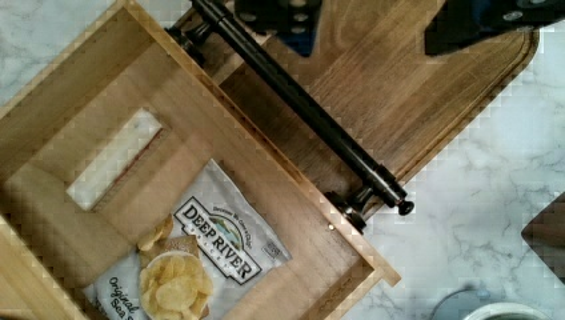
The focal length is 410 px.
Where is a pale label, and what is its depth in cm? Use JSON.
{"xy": [113, 160], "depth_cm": 41.3}
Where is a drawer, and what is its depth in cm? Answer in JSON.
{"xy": [73, 74], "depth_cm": 40.5}
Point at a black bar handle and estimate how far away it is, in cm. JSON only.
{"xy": [303, 111], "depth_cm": 38.8}
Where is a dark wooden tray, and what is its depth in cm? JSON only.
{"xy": [412, 86], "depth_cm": 45.1}
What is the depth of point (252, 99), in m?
0.46
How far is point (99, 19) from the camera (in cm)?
38.3
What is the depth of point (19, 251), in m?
0.34
